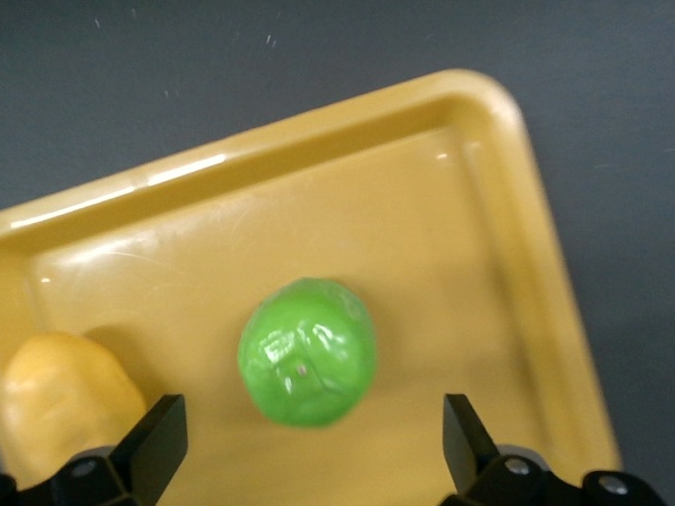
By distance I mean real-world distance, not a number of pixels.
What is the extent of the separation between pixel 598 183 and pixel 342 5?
0.621 feet

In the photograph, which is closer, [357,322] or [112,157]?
[357,322]

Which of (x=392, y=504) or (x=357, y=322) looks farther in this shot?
(x=392, y=504)

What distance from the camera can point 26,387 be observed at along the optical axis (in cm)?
21.1

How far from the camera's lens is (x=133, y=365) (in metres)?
0.267

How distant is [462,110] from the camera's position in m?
0.246

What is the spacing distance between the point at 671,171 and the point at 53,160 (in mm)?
377

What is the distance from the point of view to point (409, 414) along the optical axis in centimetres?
26.8

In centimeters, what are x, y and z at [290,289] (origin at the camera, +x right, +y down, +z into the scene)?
(-2.3, 1.8, 21.8)

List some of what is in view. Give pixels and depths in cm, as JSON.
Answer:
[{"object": "apple", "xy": [307, 351], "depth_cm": 18.9}, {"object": "potato", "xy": [67, 396], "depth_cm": 21.1}]

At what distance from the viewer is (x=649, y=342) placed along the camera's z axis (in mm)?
269

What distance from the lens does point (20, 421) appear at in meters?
0.211

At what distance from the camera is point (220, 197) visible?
263mm

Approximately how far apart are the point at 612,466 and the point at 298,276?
20.7cm

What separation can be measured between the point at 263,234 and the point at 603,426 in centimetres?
22.1

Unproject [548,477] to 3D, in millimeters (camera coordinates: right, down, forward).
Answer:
(50, 53, 103)

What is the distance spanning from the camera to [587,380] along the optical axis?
0.240 metres

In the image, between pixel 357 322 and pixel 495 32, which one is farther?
pixel 495 32
